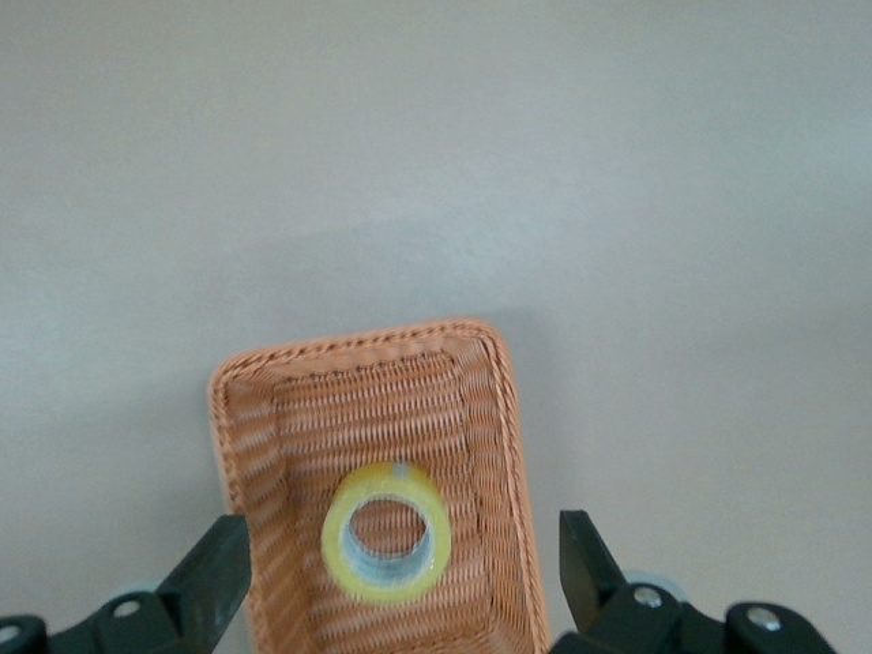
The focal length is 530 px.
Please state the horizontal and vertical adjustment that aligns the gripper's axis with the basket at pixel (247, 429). Left 14.7 cm and down 5.6 cm.
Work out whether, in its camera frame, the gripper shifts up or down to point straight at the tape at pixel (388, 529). Down.
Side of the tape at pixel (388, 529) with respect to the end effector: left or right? Left.
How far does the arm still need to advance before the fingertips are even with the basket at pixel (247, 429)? 27.1 cm.
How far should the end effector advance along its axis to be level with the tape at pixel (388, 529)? 30.2 cm.
